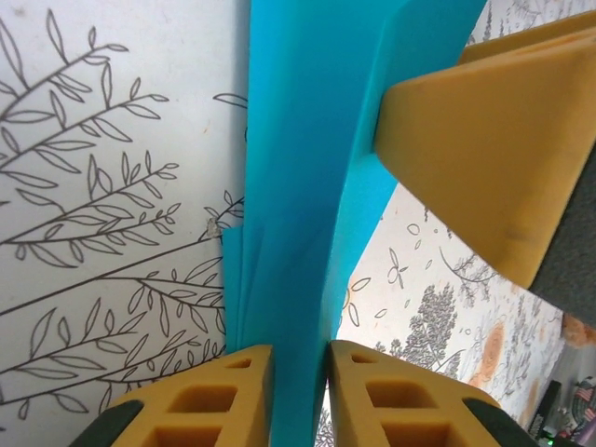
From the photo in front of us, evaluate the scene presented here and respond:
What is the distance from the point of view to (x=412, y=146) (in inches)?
2.72

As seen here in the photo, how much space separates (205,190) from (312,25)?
40 millimetres

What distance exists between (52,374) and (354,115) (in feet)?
0.241

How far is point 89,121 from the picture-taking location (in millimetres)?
62

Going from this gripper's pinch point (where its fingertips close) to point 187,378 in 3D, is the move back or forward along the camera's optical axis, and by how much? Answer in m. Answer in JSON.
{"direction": "back", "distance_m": 0.021}

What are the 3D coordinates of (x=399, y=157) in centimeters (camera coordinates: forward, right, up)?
(7.3, 2.1, 1.3)

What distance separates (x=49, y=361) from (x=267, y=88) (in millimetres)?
65

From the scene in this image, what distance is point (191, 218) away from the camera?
0.253 feet

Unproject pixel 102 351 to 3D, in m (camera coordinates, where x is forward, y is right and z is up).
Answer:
(0.068, -0.036, -0.024)

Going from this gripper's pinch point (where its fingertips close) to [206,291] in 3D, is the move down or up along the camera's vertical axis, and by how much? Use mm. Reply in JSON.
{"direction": "up", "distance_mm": 20}

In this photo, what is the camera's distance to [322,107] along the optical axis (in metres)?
0.077

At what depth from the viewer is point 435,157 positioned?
0.065 meters

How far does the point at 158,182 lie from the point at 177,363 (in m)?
0.039

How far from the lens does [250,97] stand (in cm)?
7.9

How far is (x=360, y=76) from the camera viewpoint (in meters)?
0.073

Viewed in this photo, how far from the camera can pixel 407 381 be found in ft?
0.231

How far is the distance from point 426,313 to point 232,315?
0.108 m

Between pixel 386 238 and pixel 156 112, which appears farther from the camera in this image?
pixel 386 238

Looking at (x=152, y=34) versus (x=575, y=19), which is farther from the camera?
(x=575, y=19)

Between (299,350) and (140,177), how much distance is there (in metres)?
0.052

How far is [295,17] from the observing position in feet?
0.244

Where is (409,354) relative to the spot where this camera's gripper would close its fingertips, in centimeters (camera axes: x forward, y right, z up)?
(6.4, 4.8, -2.1)

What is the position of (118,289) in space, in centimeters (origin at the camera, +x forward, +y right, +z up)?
(6.9, -3.3, -1.2)

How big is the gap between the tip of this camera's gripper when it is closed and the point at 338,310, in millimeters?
20
